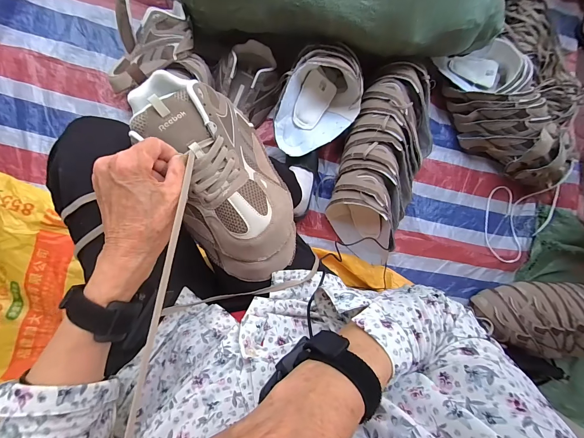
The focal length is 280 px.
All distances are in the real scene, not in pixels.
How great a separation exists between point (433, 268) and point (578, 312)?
37.6cm

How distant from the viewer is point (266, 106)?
75.8 centimetres

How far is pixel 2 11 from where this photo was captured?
654mm

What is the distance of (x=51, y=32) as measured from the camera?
693 millimetres

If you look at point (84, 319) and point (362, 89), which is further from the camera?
point (362, 89)

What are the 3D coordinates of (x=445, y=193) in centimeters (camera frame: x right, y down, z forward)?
(47.9, -7.9, 87.6)

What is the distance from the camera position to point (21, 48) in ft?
2.23

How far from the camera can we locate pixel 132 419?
1.010ft

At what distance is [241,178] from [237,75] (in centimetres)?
50.3

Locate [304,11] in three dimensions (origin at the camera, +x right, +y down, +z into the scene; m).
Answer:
(0.026, -0.429, 0.580)

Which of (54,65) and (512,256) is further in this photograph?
(512,256)

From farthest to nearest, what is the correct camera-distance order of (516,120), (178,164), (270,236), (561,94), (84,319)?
(561,94), (516,120), (270,236), (178,164), (84,319)

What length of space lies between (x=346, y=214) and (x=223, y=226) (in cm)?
53.1

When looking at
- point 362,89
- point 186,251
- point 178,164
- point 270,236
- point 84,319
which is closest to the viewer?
point 84,319

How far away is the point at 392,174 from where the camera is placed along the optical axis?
69.3 centimetres

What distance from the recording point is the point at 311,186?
0.79 metres

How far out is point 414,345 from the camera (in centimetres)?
23.6

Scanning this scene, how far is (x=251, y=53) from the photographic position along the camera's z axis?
28.07 inches

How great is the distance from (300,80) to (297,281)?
20.72 inches

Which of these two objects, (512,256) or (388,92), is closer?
(388,92)

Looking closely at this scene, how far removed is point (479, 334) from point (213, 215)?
0.983ft

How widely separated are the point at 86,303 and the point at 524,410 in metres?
0.34

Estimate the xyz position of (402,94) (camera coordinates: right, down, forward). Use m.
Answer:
(0.273, -0.308, 0.692)
